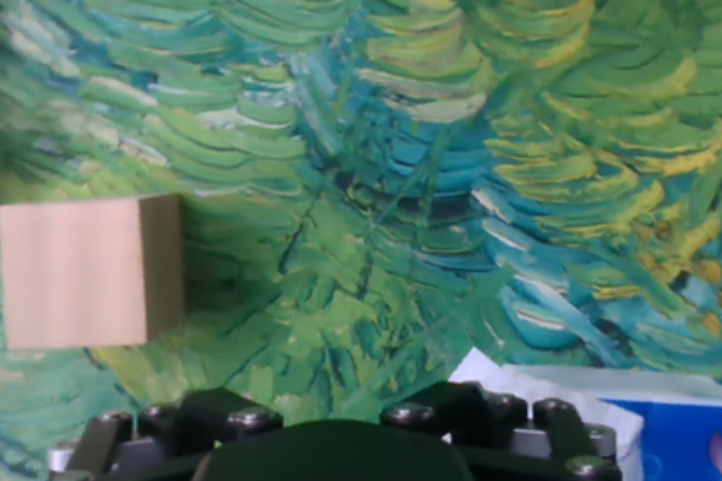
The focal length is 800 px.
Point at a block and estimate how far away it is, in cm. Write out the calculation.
Position in the image: (89, 250)
Edge pixels: (2, 279), (181, 267)
Span in pixels = √((181 − 2)² + (279 − 267)²) = 179 px
Actual span ≈ 7.4 cm
Distance from the camera = focal length × actual span / span in pixels = 800 × 7.4 / 179 = 33.1 cm
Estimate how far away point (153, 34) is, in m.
0.37
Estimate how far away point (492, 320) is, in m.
0.36
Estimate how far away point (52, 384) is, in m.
0.38
